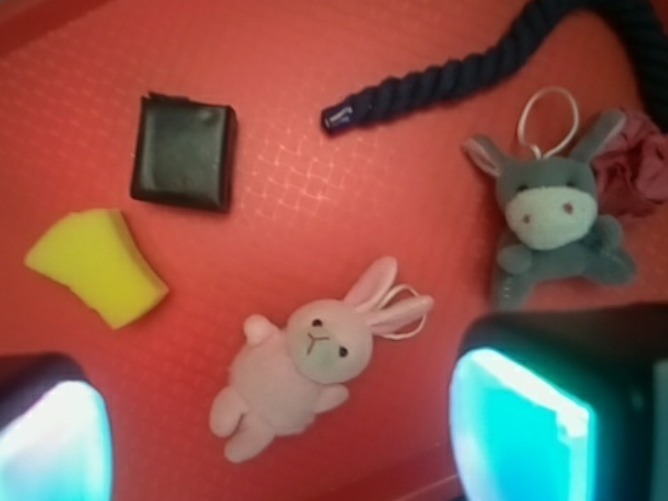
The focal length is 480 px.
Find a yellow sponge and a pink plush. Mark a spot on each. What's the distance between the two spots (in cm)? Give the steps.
Yellow sponge: at (88, 252), depth ≈ 20.5 cm
Pink plush: at (290, 372), depth ≈ 19.6 cm
Offset in the image plane ≈ 10.0 cm
Depth offset = 20.5 − 19.6 = 0.9 cm
Total distance = √(offset in the image plane² + depth offset²) = √(10.0² + 0.9²) = 10.0 cm
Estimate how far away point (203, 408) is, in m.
0.226
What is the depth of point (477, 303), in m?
0.221
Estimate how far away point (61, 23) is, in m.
0.234
